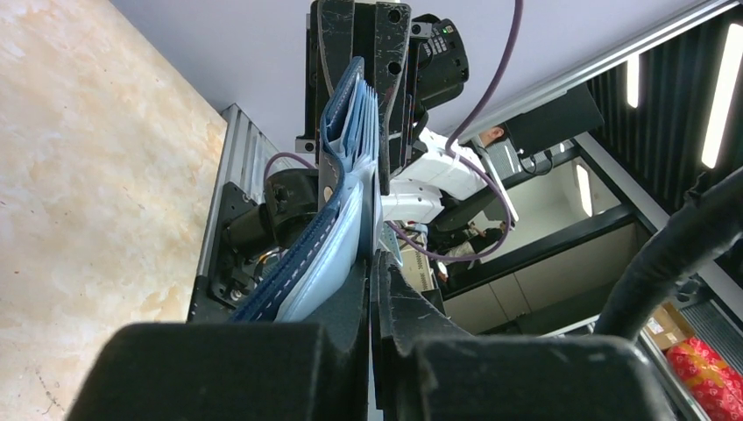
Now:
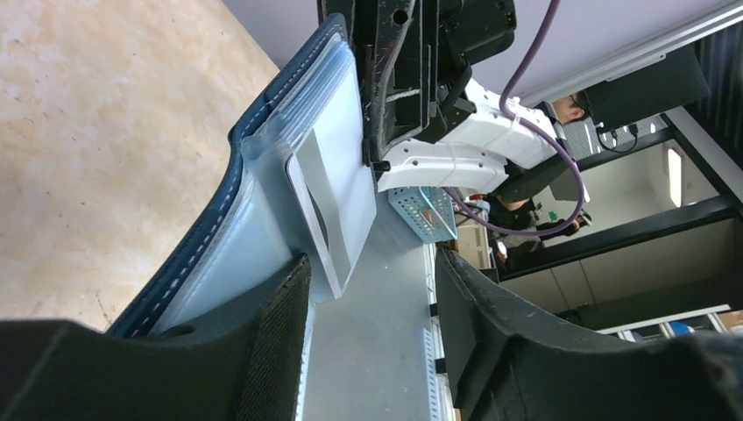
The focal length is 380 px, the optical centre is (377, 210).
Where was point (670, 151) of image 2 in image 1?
[578, 167]
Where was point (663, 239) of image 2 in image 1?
[582, 247]
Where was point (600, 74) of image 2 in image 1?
[517, 107]
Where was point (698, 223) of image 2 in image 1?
[608, 229]
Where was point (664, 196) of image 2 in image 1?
[577, 207]
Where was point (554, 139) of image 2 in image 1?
[484, 173]
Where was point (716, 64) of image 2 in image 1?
[605, 97]
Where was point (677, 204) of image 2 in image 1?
[589, 214]
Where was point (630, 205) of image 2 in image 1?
[550, 217]
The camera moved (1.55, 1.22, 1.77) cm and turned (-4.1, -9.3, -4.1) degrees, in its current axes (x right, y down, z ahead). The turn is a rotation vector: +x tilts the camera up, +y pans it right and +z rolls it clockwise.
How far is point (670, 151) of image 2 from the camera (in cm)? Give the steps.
Match in image 1: (578, 167)
Lens distortion: small
Without the rotation = (578, 167) rotated by (4.1, 9.3, 4.1) degrees = (672, 152)
Parallax in x = 672 - 670 = 2 px, too small to triangulate
Depth by eye ≈ 399.7 cm
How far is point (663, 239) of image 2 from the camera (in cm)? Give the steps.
Match in image 1: (582, 247)
Lens distortion: small
Without the rotation = (582, 247) rotated by (4.1, 9.3, 4.1) degrees = (666, 241)
Parallax in x = 666 - 663 = 3 px, too small to triangulate
Depth by eye ≈ 371.6 cm
